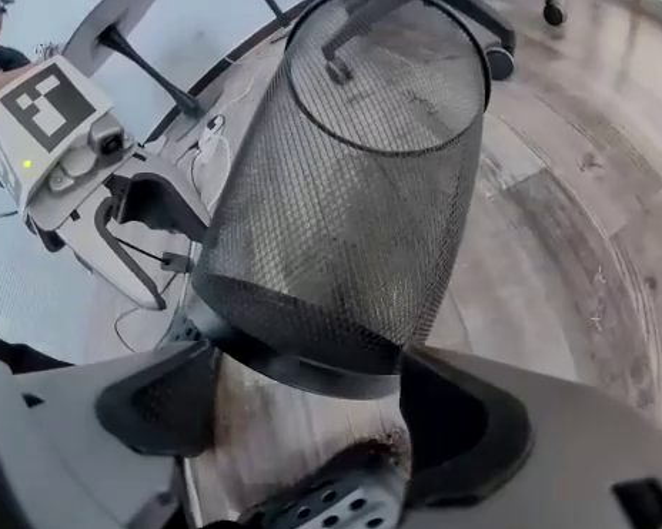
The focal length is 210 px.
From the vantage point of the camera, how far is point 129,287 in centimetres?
11.2

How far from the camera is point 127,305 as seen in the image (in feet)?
1.832

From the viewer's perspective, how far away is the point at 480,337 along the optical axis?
0.203 metres

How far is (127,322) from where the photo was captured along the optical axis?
1.754 feet

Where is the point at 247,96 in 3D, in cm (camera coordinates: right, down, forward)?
(-32.3, -67.8, 68.0)

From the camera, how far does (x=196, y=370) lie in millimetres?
68

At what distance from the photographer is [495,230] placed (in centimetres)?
22.3

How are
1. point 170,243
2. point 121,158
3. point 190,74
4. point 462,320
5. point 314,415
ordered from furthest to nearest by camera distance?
point 190,74 → point 170,243 → point 314,415 → point 462,320 → point 121,158

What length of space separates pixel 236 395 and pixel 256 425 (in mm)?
58

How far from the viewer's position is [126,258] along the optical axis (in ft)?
0.374

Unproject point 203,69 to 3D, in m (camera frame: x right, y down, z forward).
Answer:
(-0.929, -1.468, 1.075)

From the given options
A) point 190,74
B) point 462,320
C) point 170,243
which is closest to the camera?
point 462,320

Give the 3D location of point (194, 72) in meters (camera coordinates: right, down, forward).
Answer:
(-0.998, -1.451, 1.066)

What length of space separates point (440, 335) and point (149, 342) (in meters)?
0.651

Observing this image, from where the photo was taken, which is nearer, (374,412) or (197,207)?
(197,207)

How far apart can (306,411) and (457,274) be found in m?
0.246

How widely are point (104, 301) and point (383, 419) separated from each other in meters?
1.201

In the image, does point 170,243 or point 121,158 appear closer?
point 121,158

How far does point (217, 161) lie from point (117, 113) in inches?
68.70

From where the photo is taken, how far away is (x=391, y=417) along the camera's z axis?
0.215 meters

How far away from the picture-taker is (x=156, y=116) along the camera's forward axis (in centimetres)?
122.7

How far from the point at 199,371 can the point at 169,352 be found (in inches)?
0.65

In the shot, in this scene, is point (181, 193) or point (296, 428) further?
point (296, 428)
